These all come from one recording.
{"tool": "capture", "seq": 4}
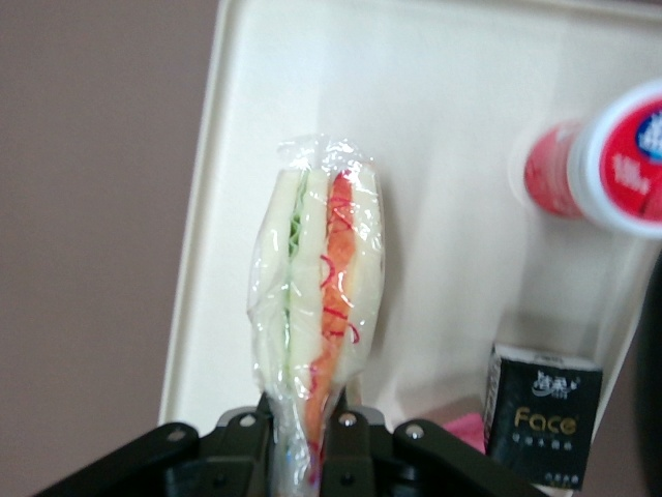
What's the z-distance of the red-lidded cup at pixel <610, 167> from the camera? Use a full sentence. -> The estimated depth of the red-lidded cup at pixel <610, 167> from the camera is 0.142 meters.
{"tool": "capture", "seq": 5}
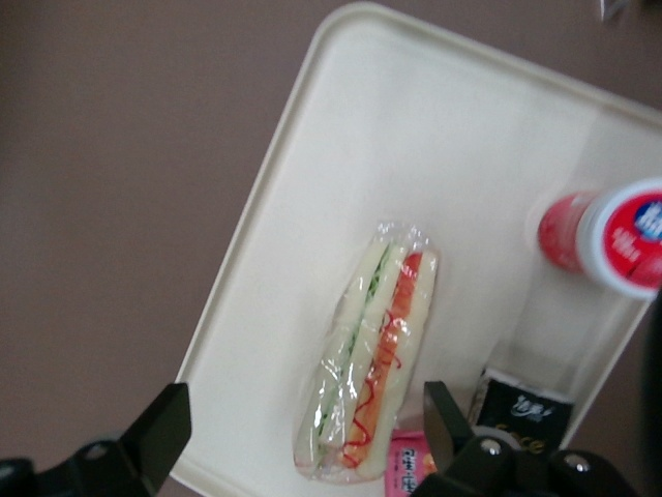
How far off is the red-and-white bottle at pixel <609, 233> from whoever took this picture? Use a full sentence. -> The distance between the camera and the red-and-white bottle at pixel <609, 233> comes out to 0.181 meters.
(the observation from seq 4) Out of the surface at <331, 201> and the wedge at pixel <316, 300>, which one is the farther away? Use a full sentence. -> Between the surface at <331, 201> and the wedge at pixel <316, 300>, the one lying at greater depth is the surface at <331, 201>.
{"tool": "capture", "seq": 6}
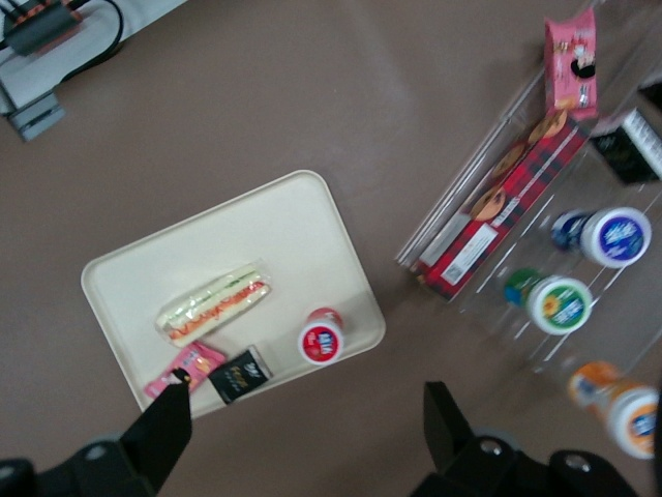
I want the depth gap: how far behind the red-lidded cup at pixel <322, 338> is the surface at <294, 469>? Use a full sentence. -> Taking the red-lidded cup at pixel <322, 338> as the reference, the surface at <294, 469> is farther away by 0.109 meters.
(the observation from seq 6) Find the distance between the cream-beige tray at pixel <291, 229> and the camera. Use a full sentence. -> The cream-beige tray at pixel <291, 229> lies at roughly 0.553 meters from the camera.
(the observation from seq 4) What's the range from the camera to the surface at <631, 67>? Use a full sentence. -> The surface at <631, 67> lies at roughly 0.206 meters from the camera.
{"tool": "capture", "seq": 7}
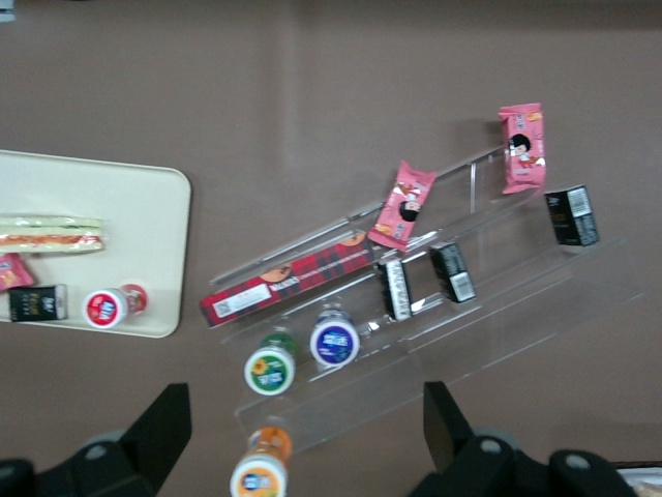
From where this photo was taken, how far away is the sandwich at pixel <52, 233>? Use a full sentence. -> From the lens, the sandwich at pixel <52, 233> is about 0.577 meters away.
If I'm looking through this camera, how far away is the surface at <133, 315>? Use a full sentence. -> Seen from the camera, the surface at <133, 315> lies at a depth of 0.629 meters.
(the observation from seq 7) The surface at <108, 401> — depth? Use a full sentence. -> Looking through the camera, the surface at <108, 401> is about 0.637 meters away.
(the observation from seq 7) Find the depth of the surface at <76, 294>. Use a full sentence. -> Along the camera's viewing axis, the surface at <76, 294> is 0.629 meters out.
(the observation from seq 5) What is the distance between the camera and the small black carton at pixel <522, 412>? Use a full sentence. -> Measured from the camera, the small black carton at pixel <522, 412> is 0.247 meters away.
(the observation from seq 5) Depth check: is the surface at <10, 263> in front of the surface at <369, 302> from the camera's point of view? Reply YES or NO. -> NO
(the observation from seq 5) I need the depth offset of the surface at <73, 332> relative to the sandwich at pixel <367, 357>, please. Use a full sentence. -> The surface at <73, 332> sits deeper in the scene than the sandwich at pixel <367, 357>, by 0.108 meters.
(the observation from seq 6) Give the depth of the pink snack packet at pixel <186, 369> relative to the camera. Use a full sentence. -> By my estimate, the pink snack packet at pixel <186, 369> is 0.544 meters from the camera.
